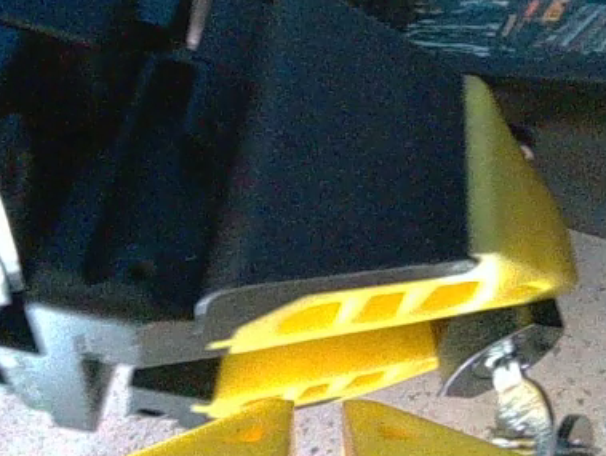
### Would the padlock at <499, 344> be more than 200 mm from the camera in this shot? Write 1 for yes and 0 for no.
0

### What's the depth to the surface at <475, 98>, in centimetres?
Its depth is about 10.0 cm.

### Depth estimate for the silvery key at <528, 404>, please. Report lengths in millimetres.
That's 116 mm.

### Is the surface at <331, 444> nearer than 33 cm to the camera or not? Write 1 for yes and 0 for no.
1

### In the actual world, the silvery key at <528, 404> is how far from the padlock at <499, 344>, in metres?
Best guess: 0.014 m.

